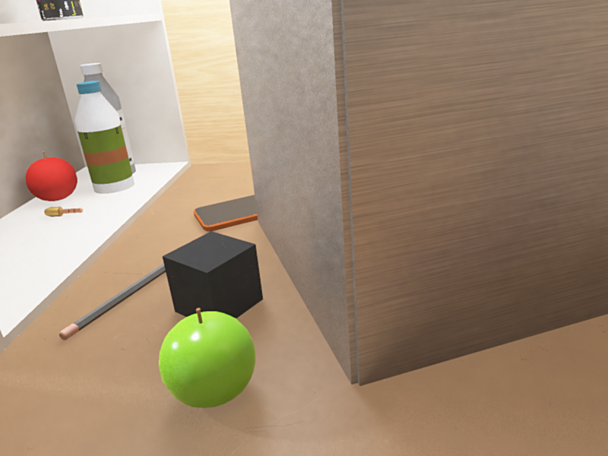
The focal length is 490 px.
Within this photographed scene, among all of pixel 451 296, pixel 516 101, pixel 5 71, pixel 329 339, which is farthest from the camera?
pixel 5 71

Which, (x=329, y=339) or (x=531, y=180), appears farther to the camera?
(x=329, y=339)

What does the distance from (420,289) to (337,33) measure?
16.4 cm

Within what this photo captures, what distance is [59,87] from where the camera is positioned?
78.6 cm

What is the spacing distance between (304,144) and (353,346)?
13.8 centimetres

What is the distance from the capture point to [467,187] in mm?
291

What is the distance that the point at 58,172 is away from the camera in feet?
2.19

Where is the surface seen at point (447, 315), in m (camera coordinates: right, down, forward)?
(0.096, 0.059, 0.327)

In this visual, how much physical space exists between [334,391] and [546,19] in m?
0.26

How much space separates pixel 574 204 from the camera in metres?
0.32

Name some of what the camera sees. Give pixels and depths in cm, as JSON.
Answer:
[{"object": "plug", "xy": [61, 211], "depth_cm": 63.5}, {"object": "pencil", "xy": [111, 303], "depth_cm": 43.8}, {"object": "bottle", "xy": [102, 140], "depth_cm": 67.8}, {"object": "cube", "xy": [213, 276], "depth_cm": 38.0}]

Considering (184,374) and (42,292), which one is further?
(42,292)

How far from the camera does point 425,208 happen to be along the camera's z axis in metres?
0.29

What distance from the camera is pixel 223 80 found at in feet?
3.06

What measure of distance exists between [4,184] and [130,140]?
218 mm

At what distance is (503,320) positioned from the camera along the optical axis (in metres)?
0.34

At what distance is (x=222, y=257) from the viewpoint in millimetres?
395

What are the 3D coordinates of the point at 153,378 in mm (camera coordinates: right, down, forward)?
(-109, 109, 352)
